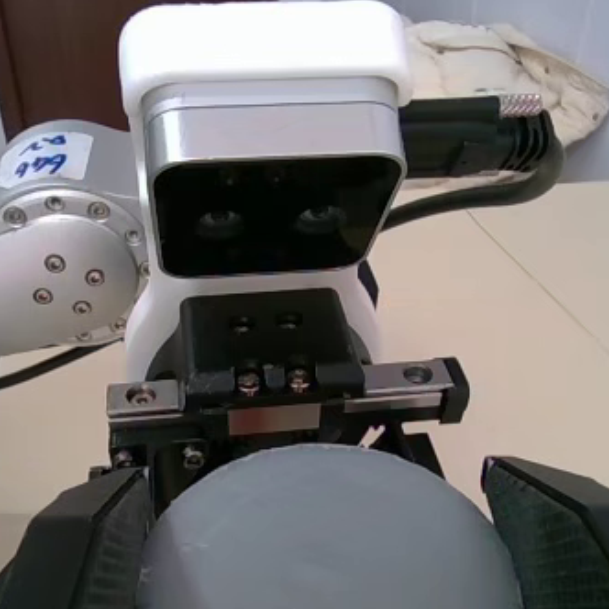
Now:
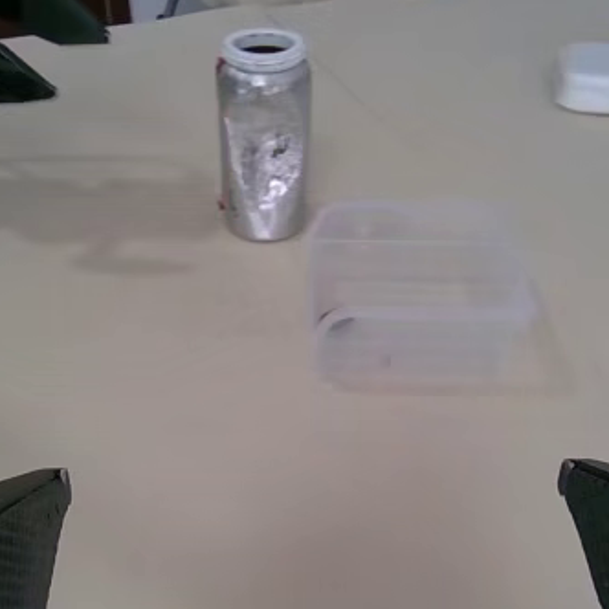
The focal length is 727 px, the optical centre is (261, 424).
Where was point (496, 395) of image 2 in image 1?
out of view
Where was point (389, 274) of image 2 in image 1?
out of view
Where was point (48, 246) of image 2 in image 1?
hidden
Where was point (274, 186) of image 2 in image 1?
hidden
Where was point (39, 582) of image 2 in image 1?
on the gripper
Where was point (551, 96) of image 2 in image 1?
out of view
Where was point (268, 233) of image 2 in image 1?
hidden
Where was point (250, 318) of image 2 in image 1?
out of view
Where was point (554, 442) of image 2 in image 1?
out of view
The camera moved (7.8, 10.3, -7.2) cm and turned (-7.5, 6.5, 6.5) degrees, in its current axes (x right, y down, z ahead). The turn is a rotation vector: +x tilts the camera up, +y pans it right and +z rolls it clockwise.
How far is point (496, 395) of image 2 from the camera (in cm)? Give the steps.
In image 1: out of view, so can't triangulate
Estimated depth ≈ 34.1 cm
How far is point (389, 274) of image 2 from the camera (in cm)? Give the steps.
In image 1: out of view, so can't triangulate
Estimated depth ≈ 41.0 cm
